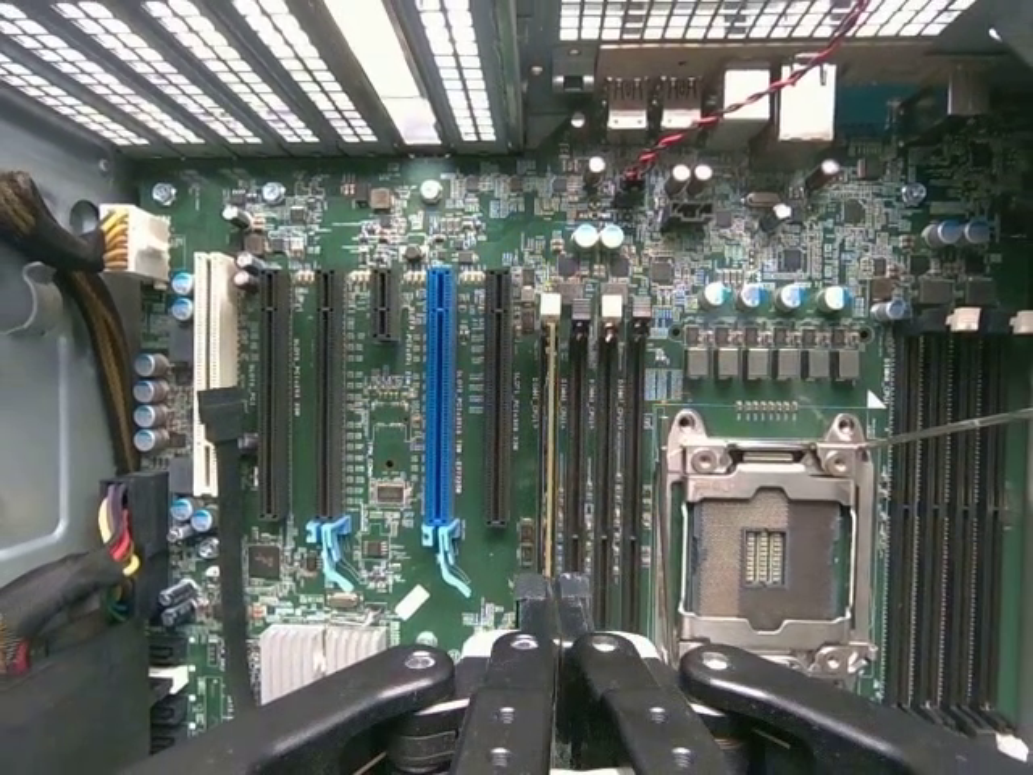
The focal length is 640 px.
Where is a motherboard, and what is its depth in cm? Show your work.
Pixel: (551, 364)
Edge pixels: (137, 443), (963, 417)
Size in the image = √((963 - 137)² + (443 - 417)²) = 826 px
Real size ≈ 29.7 cm
Distance from the camera = focal length × real size / size in the image = 640 × 29.7 / 826 = 23.0 cm
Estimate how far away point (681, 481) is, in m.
0.228
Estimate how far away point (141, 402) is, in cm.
23.6
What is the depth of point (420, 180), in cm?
23.3
